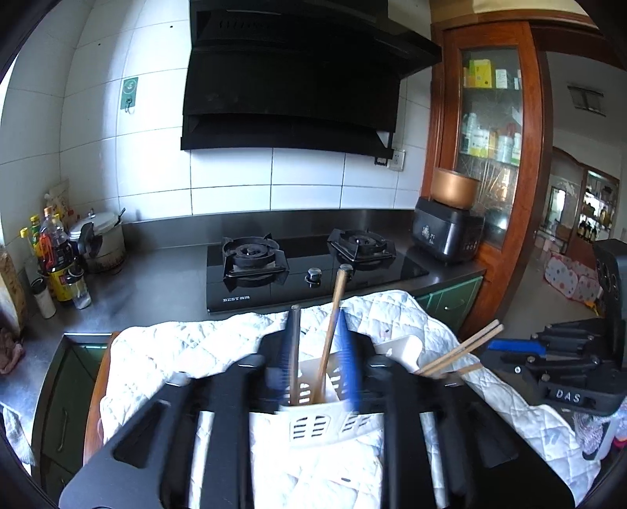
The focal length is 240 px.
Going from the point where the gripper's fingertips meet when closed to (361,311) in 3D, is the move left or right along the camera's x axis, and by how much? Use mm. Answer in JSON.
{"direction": "right", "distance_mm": 109}

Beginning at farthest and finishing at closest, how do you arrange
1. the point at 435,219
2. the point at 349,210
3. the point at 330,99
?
the point at 349,210, the point at 435,219, the point at 330,99

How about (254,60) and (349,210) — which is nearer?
(254,60)

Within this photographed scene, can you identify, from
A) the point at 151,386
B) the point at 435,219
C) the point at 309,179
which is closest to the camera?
the point at 151,386

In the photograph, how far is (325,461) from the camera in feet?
0.77

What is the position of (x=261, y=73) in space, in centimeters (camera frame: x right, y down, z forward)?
(-19.4, -63.5, 66.6)

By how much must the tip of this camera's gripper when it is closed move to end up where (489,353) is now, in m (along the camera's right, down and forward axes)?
(0.148, 0.051, 0.024)

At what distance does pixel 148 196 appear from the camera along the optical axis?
766 mm

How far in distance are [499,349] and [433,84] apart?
1.43 meters

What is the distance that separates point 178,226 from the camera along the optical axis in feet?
2.75

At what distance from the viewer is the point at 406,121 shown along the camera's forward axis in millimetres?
1056

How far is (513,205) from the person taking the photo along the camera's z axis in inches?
30.36

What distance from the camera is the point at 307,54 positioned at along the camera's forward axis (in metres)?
0.68

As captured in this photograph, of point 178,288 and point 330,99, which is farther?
point 330,99

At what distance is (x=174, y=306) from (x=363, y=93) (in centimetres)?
102.2

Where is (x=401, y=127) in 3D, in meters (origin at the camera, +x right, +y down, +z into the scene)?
(0.434, -0.645, 1.060)

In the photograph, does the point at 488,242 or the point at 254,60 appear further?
the point at 488,242

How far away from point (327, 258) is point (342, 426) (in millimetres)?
673

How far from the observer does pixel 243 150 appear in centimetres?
85.2

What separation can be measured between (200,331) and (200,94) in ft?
2.43

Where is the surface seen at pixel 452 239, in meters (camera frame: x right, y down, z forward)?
(0.544, -0.054, 0.857)

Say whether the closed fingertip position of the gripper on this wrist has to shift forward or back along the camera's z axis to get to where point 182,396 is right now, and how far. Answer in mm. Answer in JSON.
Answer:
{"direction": "back", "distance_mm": 70}

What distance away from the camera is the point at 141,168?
2.326 feet

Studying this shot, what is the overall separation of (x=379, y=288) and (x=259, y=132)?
684 millimetres

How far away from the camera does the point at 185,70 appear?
615 mm

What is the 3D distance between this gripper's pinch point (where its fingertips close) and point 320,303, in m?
0.51

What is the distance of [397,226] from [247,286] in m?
0.91
